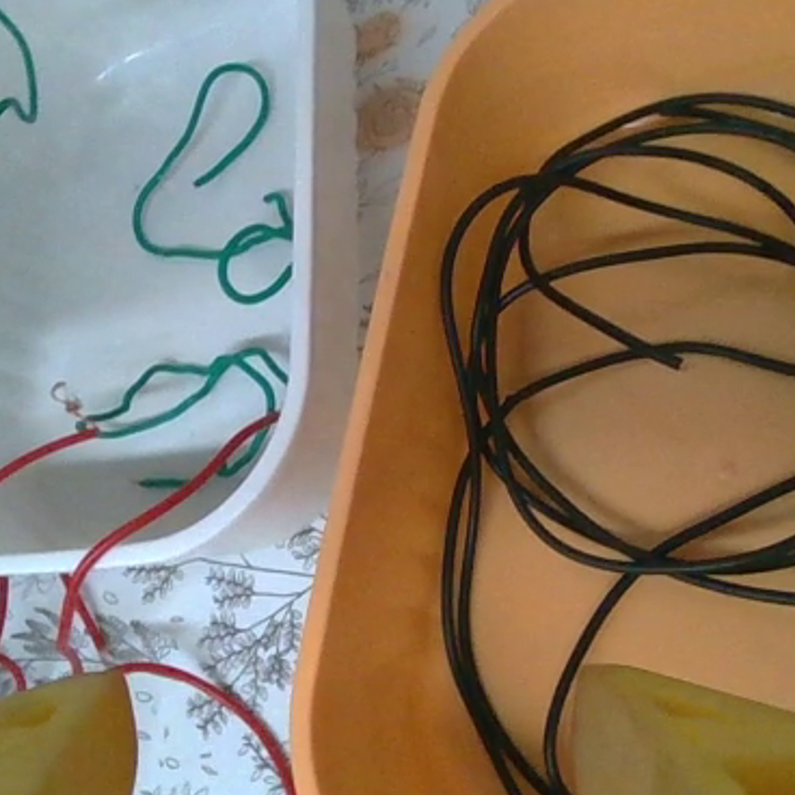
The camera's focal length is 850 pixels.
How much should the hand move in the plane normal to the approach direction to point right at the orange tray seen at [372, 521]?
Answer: right 0.3 inches, down 1.8 inches
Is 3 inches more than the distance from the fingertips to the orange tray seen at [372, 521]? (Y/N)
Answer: N
